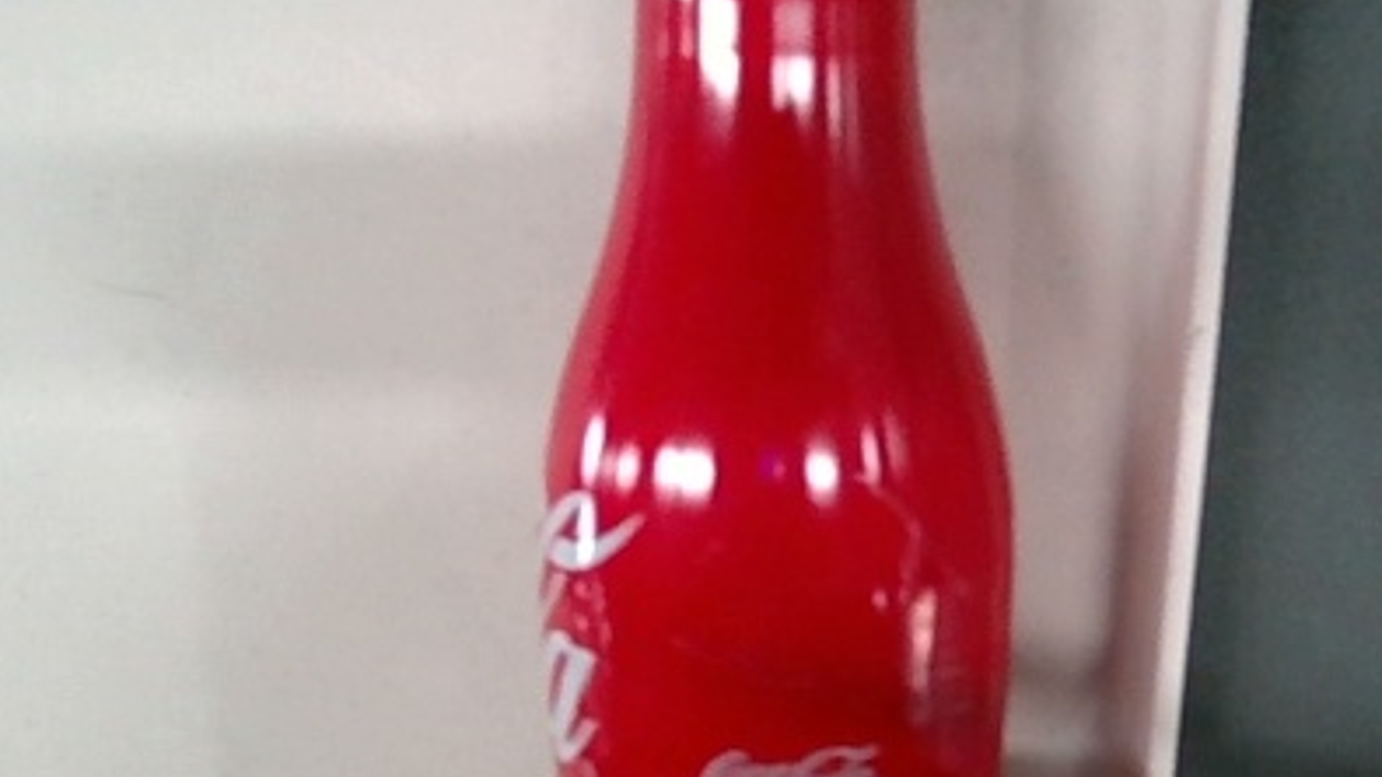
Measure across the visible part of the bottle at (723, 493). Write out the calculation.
Physical span ≈ 4.8 cm
Opposite edges: (547, 493), (1009, 493)
Apparent span = 1009 - 547 = 462 px
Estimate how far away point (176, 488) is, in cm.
20.0
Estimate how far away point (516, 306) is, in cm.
18.2
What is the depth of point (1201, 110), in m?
0.161
